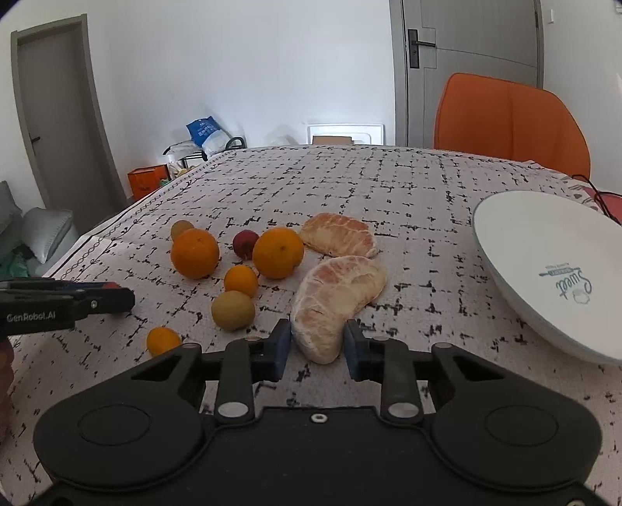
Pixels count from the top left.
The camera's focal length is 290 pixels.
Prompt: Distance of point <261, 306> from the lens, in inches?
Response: 7.7 inches

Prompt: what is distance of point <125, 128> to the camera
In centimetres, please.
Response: 201.9 centimetres

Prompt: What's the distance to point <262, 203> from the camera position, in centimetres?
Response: 31.9 centimetres

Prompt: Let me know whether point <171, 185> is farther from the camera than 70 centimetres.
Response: No

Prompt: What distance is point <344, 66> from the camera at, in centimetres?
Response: 140.4 centimetres

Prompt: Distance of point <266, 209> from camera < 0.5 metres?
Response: Yes

